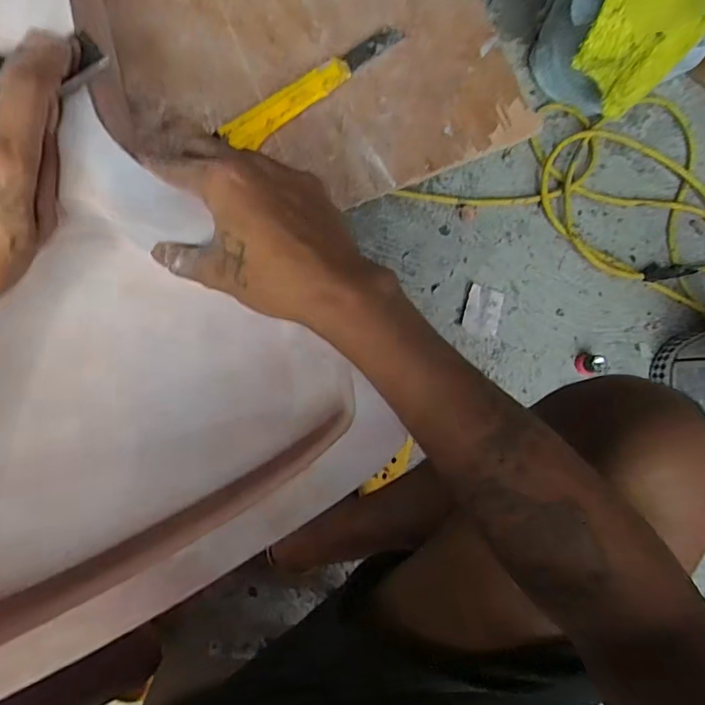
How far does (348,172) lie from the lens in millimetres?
445

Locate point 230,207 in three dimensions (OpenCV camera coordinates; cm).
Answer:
(-6.2, -7.4, 26.1)

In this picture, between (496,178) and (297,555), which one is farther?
(496,178)

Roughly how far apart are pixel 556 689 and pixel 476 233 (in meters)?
0.566

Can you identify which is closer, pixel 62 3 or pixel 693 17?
pixel 62 3

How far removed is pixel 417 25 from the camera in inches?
18.24

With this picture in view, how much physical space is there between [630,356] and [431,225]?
1.127ft

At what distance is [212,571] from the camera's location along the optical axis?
0.286 m

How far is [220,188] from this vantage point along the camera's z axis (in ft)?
0.862

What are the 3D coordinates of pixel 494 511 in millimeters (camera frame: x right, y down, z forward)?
(73, 82, 264)

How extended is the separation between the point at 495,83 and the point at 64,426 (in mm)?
457

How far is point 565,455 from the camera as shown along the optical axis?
0.871ft

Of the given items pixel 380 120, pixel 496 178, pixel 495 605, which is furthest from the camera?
pixel 496 178

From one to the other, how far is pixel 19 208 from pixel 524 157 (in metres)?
0.679

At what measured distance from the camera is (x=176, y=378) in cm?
37.0

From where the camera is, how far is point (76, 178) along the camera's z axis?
300 millimetres

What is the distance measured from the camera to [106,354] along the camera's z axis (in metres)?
0.361

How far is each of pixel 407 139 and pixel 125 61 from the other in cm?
25.1

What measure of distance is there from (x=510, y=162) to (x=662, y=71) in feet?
0.671

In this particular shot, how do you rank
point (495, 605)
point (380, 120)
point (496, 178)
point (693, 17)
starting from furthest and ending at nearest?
point (496, 178) → point (693, 17) → point (380, 120) → point (495, 605)

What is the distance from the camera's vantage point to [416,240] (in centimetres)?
72.3

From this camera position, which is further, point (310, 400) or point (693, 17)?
point (693, 17)

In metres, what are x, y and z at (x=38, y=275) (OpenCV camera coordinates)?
(-0.220, -0.054, 0.357)
